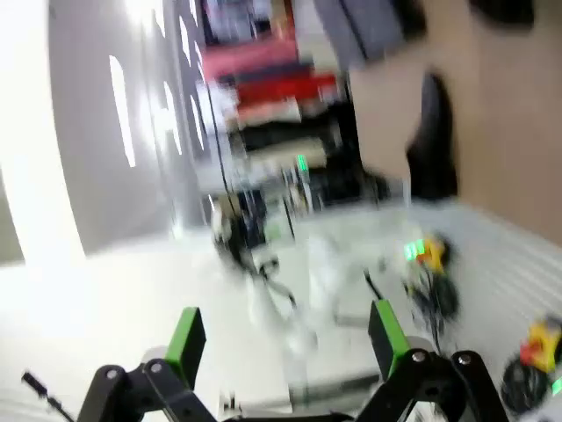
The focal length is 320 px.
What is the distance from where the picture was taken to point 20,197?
163.4 centimetres

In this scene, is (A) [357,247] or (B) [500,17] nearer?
(B) [500,17]

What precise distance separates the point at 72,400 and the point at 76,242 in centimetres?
133.0

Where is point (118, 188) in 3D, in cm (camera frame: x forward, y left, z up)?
(254.7, 143.0, 23.7)

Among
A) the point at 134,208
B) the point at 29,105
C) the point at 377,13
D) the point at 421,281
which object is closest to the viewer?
the point at 377,13

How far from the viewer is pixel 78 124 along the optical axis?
1.963 m

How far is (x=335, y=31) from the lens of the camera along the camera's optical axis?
0.841 meters

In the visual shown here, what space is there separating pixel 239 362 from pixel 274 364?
0.751ft

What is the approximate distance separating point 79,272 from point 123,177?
120.5 cm

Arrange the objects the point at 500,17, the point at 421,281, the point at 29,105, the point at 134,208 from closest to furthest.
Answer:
1. the point at 500,17
2. the point at 421,281
3. the point at 29,105
4. the point at 134,208

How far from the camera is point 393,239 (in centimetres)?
103.1

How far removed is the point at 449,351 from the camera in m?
0.916

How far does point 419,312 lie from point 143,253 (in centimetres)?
146.9

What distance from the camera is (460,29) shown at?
445 millimetres

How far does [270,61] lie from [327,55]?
1.543 ft

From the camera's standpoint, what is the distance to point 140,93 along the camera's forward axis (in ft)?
10.326

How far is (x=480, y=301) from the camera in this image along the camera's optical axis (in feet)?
2.426

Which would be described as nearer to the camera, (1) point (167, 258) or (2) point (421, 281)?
(2) point (421, 281)

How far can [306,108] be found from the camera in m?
2.087

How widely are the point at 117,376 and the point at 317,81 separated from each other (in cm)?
216.0

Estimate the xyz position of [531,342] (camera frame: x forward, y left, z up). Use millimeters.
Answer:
(450, -496, -250)

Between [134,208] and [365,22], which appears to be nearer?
[365,22]

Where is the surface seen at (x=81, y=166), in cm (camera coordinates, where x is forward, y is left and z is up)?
(197.7, 144.6, 35.4)
